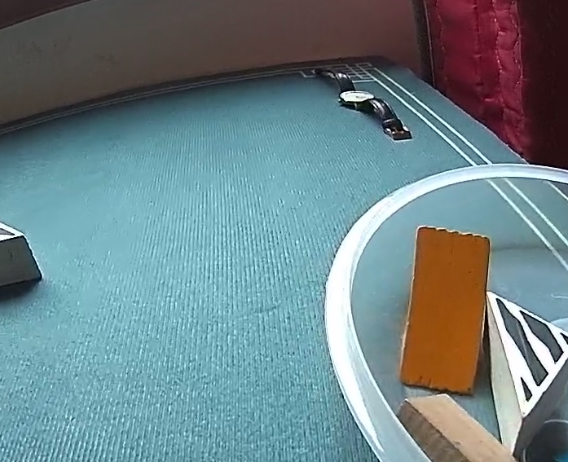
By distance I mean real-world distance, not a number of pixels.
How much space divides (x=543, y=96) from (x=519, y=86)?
0.068 ft

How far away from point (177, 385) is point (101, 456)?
4.2cm

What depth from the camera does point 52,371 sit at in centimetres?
19.7

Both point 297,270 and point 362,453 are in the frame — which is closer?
point 362,453

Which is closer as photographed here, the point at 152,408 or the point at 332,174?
the point at 152,408

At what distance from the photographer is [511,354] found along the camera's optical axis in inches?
6.02

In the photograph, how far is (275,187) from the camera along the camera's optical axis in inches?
12.59

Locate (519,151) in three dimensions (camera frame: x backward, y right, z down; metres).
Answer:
(-0.387, 0.198, -0.074)

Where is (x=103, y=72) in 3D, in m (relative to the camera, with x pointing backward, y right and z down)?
(-0.544, -0.197, -0.194)

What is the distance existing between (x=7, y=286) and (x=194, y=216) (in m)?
0.118

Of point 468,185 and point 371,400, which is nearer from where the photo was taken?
point 371,400

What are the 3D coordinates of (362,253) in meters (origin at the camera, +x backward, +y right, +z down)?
(-0.201, 0.031, 0.008)

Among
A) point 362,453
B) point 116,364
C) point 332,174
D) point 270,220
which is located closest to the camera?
point 362,453

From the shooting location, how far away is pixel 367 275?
20.0 cm

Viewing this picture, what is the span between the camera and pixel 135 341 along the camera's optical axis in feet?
0.691

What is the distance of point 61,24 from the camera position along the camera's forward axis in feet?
1.669

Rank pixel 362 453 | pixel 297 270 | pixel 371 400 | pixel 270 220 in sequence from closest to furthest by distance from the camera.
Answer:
pixel 371 400 < pixel 362 453 < pixel 297 270 < pixel 270 220

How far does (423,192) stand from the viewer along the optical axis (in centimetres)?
23.8

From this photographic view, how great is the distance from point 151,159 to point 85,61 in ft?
0.807

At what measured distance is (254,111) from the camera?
44.7cm

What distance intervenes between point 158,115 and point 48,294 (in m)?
0.271

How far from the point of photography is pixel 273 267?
24.9 cm

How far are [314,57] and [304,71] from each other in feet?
0.144
